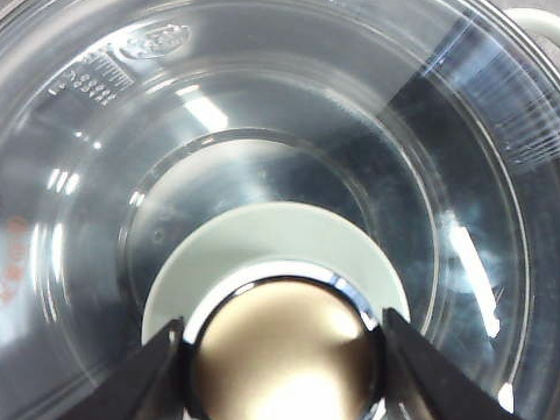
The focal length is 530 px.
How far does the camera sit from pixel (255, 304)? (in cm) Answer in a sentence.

The depth is 11.4 cm.

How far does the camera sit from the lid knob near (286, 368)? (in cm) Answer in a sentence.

The depth is 11.2 cm.

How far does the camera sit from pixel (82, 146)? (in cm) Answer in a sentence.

The depth is 21.7 cm.

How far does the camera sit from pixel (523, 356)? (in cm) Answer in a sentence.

The depth is 20.1 cm.

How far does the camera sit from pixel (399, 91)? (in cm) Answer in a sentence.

The depth is 22.3 cm.

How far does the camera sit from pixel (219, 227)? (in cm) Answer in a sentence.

The depth is 14.0 cm.

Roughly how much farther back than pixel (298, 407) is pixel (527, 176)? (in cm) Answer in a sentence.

Pixel (527, 176) sits 8.8 cm further back.

